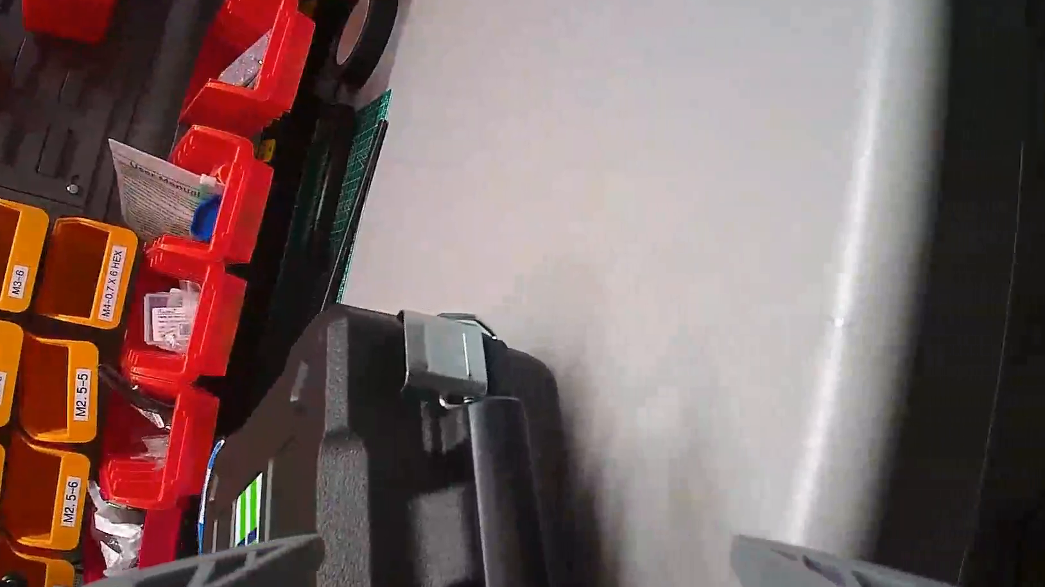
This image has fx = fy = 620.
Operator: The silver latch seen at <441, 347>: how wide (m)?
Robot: 0.031 m
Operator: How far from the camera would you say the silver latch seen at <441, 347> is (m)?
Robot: 0.233 m
